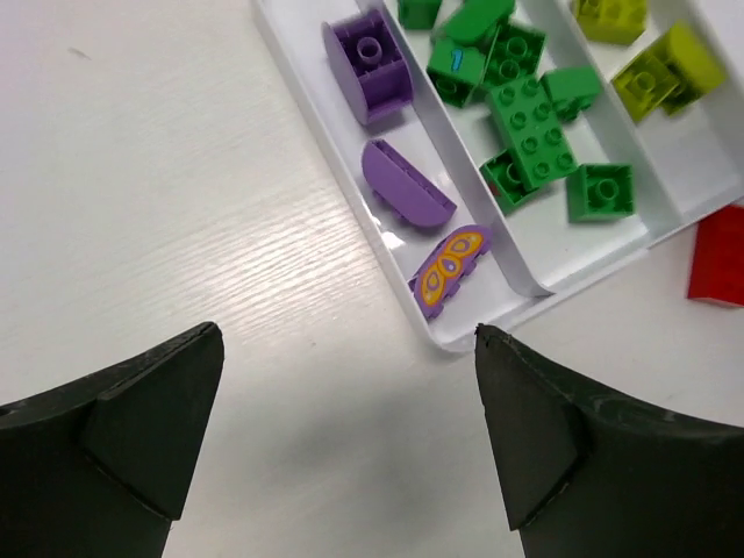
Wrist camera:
Right or left: which way would the tray at (543, 258) need to move to be horizontally centred in the frame?

left

Is the width of the purple brick at (435, 284) larger than 0.93 cm? (yes/no)

yes

Taking the tray at (543, 258) as the fixed target, in which direction, right or left, must the red lego at (716, 278) travel within the frame?

left

